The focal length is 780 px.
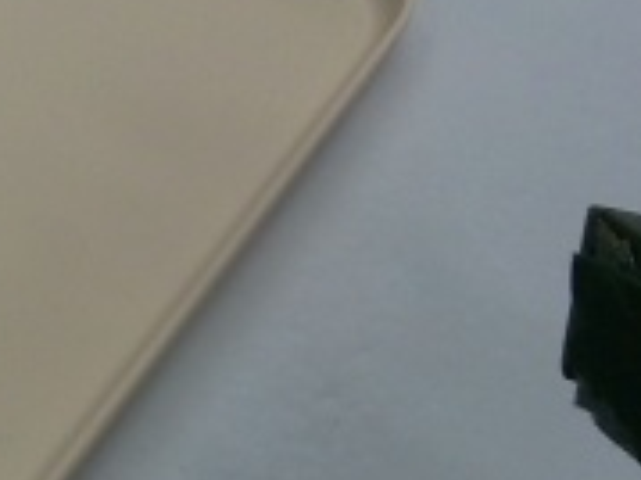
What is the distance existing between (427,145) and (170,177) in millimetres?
69

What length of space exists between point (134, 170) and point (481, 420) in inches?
3.98

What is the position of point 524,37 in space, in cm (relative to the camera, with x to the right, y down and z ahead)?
(5.9, -6.1, 24.1)

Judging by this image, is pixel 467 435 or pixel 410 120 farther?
pixel 410 120

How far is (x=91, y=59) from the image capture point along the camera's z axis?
0.703ft

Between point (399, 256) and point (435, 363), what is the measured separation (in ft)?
0.091

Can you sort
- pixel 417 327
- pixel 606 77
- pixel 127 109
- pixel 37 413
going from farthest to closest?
1. pixel 606 77
2. pixel 127 109
3. pixel 417 327
4. pixel 37 413

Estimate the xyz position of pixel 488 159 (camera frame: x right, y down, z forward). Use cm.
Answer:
(4.3, -2.2, 21.4)

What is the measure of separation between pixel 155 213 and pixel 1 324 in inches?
1.80

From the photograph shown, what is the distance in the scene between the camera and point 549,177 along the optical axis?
0.700 ft

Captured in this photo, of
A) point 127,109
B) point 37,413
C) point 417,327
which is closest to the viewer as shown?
point 37,413

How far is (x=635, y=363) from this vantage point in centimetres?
9.2

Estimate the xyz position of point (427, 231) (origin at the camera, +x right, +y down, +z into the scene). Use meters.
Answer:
(0.025, -0.002, 0.199)

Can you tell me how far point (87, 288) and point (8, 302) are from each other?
1.8 centimetres

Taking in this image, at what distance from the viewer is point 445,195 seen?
20.6 centimetres

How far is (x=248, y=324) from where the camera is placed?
0.588 feet

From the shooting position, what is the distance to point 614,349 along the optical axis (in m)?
0.095

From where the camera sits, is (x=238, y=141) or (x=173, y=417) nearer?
(x=173, y=417)

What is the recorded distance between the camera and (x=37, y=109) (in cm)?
20.2

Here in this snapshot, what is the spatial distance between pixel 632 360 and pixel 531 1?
183mm

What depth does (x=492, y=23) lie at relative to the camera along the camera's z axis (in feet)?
0.798

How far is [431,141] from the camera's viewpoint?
0.705 ft

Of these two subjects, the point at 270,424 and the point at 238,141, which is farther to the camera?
the point at 238,141
